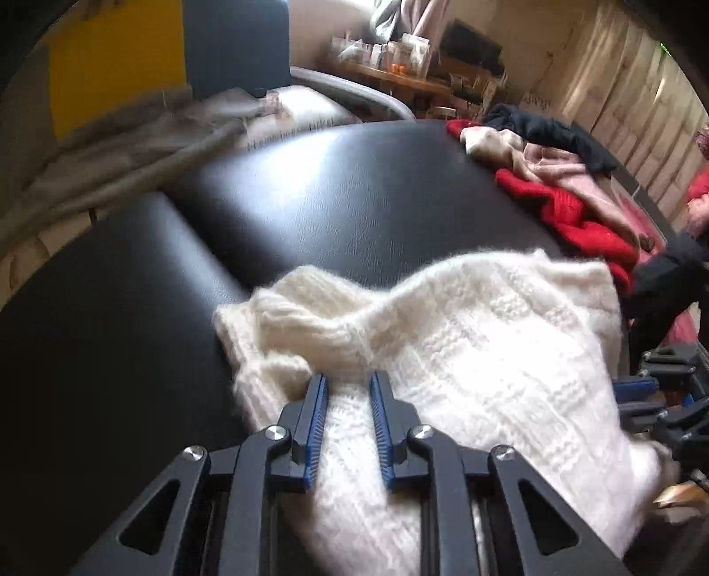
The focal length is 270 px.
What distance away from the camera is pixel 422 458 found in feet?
0.23

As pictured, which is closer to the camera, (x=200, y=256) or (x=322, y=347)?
(x=322, y=347)

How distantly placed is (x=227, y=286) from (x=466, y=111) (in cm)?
188.2

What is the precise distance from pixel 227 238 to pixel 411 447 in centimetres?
19.0

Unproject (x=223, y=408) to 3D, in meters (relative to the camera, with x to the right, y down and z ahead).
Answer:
(-0.067, 0.053, 0.129)

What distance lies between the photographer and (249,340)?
122 millimetres

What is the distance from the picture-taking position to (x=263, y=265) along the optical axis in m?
0.18

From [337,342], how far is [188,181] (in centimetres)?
24.2

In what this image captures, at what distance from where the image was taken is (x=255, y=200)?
22.2cm

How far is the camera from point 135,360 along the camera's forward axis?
12.8 centimetres

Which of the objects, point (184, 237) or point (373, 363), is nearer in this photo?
point (373, 363)

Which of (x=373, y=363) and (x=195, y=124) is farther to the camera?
(x=195, y=124)

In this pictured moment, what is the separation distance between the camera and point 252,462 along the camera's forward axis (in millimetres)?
63

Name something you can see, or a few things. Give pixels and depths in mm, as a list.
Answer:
- pale cushion (306, 111): 589 mm
- bench (364, 195): 255 mm
- sweater (465, 355): 116 mm

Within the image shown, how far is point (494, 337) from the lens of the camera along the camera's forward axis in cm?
11.8

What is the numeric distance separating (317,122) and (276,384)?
722mm

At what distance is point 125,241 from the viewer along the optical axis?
0.562 feet

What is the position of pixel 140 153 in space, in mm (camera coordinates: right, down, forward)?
(-398, -298, 345)
